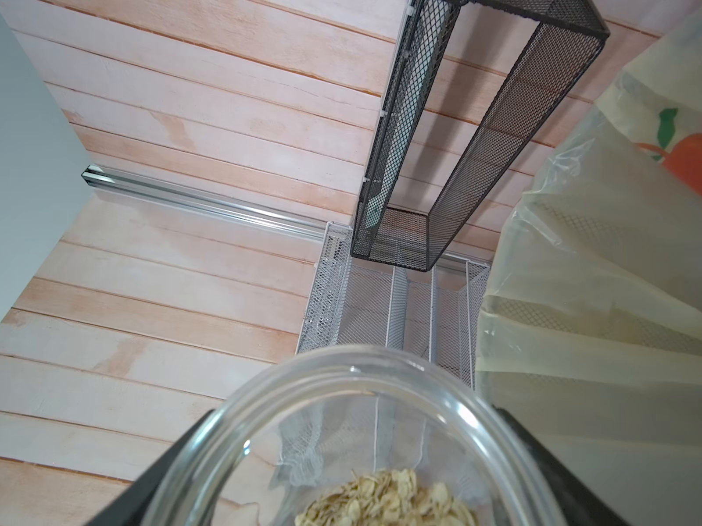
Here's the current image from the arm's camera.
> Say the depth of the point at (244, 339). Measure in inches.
21.3 in.
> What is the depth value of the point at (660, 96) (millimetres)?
159 mm.
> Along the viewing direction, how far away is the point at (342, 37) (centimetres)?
37.2 cm.
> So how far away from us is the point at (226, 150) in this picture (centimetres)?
54.6 cm.
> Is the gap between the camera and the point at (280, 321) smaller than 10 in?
No.
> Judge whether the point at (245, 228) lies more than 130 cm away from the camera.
No.
